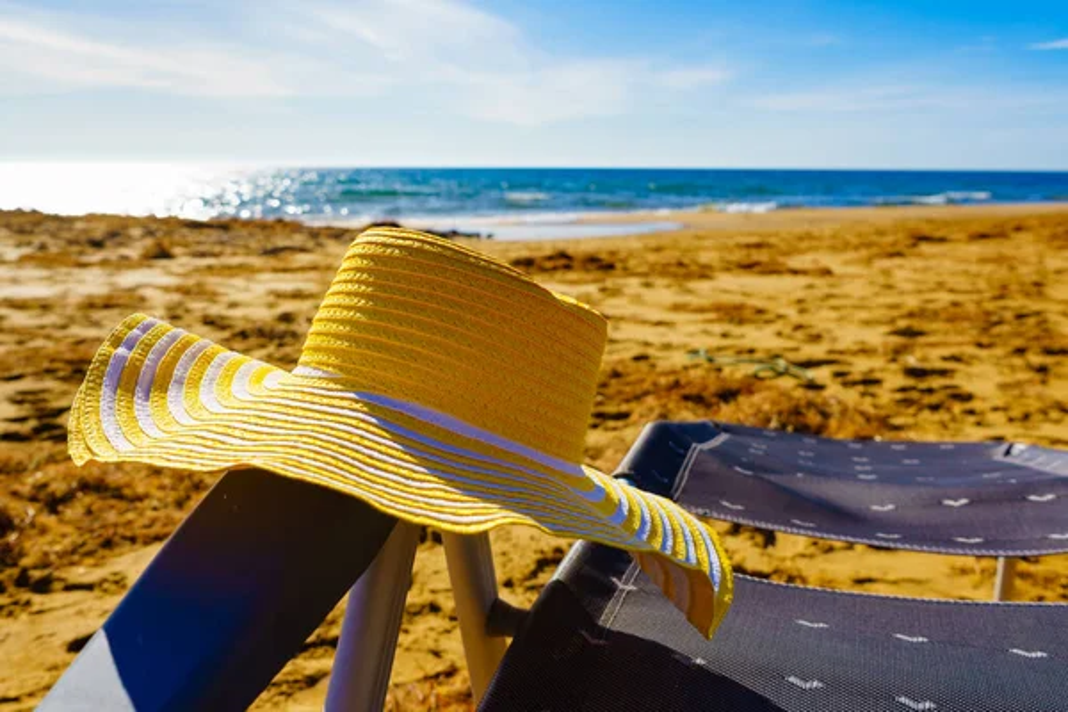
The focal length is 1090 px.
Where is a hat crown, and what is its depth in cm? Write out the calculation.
Position in the image: (458, 339)
Opposite edges: (330, 289), (593, 392)
Size in pixels = √((593 − 330)² + (392 − 289)²) = 282 px
Actual size ≈ 17.8 cm
Distance from the camera = focal length × actual size ÷ size in pixels = 1090 × 17.8 ÷ 282 = 68.8 cm
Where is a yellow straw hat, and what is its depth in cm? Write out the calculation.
Position in the image: (406, 410)
Opposite edges: (102, 351), (711, 533)
Size in pixels = √((711 − 102)² + (533 − 351)²) = 636 px
Actual size ≈ 39.2 cm
Distance from the camera = focal length × actual size ÷ size in pixels = 1090 × 39.2 ÷ 636 = 67.2 cm
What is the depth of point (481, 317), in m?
0.684
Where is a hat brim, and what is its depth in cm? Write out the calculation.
Position in the image: (374, 454)
Opposite edges: (91, 374), (721, 556)
Size in pixels = √((721 − 91)² + (556 − 374)²) = 656 px
Actual size ≈ 39.0 cm
Distance from the camera = focal length × actual size ÷ size in pixels = 1090 × 39.0 ÷ 656 = 64.8 cm
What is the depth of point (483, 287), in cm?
68.7
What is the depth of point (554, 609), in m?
0.798
